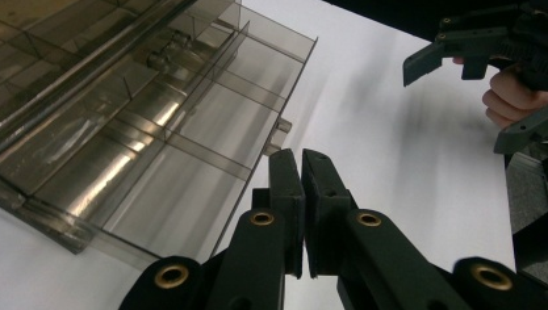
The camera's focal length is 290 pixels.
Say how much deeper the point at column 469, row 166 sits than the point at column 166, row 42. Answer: 11.1 centimetres
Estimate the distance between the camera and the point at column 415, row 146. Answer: 29.1 centimetres
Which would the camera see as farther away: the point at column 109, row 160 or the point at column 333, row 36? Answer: The point at column 333, row 36
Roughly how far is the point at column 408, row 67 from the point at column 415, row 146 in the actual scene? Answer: 8.6 centimetres
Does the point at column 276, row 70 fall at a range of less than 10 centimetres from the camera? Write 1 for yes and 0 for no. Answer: 0
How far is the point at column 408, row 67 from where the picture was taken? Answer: 24.5 centimetres
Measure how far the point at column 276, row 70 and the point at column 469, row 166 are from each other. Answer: 22.4 centimetres
